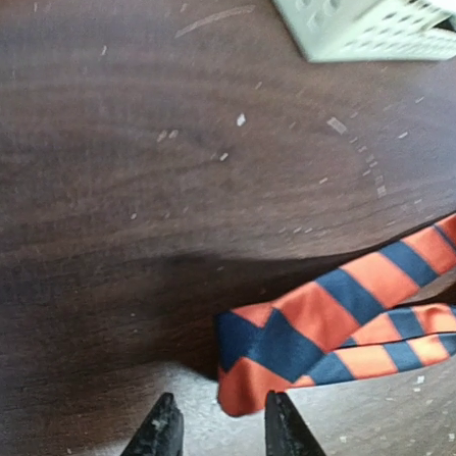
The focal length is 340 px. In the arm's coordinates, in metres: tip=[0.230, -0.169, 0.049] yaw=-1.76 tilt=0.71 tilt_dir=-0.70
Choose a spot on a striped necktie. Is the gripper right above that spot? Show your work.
Striped necktie: at (347, 325)
Spot straight below the gripper: (185, 376)
Error right in the image: about 0.075 m
Error up in the image: about 0.017 m
Image right, in the arm's axes = (cos(yaw), sin(yaw)) = (cos(-1.76), sin(-1.76)) = (-0.188, -0.982)
Image up, in the arm's axes = (-sin(yaw), cos(yaw)) = (0.982, -0.188)
Move = error right * image right + error up * image up = 0.075 * (-0.188, -0.982) + 0.017 * (0.982, -0.188) = (0.003, -0.077) m
New position = tip + move = (0.230, -0.169) + (0.003, -0.077) = (0.233, -0.246) m
Length of the move = sqrt(0.003^2 + (-0.077)^2) = 0.077 m
Lined up (within 0.02 m)? 0.077 >= 0.02, so no
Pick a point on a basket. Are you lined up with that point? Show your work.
Basket: at (340, 17)
Spot straight below the gripper: (185, 376)
Error right in the image: about 0.062 m
Error up in the image: about 0.162 m
Image right, in the arm's axes = (cos(yaw), sin(yaw)) = (cos(-1.76), sin(-1.76)) = (-0.188, -0.982)
Image up, in the arm's axes = (-sin(yaw), cos(yaw)) = (0.982, -0.188)
Move = error right * image right + error up * image up = 0.062 * (-0.188, -0.982) + 0.162 * (0.982, -0.188) = (0.147, -0.091) m
New position = tip + move = (0.230, -0.169) + (0.147, -0.091) = (0.377, -0.260) m
Length of the move = sqrt(0.147^2 + (-0.091)^2) = 0.173 m
Lined up (within 0.02 m)? 0.173 >= 0.02, so no
